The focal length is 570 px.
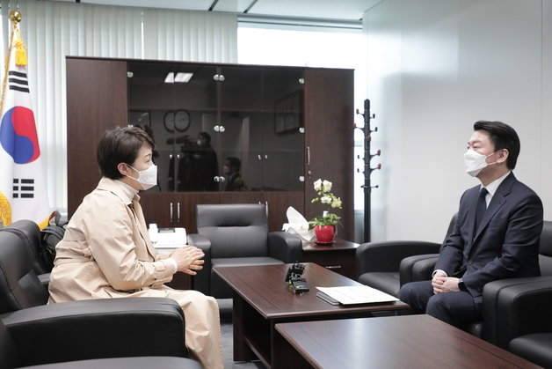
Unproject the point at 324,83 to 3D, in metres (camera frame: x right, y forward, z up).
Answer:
(0.49, 5.68, 1.01)

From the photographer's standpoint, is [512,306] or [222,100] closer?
[512,306]

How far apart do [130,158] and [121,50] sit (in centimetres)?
375

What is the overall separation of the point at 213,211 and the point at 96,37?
2.39 m

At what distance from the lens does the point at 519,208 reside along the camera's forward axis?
2.77 m

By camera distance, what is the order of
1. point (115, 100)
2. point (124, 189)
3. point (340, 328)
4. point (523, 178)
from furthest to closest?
point (115, 100) → point (523, 178) → point (124, 189) → point (340, 328)

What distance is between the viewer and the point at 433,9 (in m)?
5.07

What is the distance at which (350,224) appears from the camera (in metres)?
5.78

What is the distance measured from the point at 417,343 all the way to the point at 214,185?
3755 millimetres

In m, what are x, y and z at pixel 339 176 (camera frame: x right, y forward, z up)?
(0.64, 5.71, 0.08)

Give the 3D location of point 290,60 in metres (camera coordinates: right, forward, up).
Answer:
(0.17, 6.52, 1.42)

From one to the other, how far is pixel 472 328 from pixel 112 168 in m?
1.82

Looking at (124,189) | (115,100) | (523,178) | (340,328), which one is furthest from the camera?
(115,100)

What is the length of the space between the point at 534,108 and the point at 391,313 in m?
1.75

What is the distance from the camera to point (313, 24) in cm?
651

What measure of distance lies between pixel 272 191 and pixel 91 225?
133 inches

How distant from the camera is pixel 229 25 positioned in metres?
6.21

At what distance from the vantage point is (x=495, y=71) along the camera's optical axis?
4.24 metres

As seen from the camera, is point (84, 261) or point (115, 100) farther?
point (115, 100)

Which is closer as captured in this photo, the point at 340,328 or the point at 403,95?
the point at 340,328

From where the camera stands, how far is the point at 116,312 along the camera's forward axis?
2.00 m

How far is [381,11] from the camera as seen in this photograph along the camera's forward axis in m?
5.98

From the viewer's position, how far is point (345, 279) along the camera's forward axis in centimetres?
304
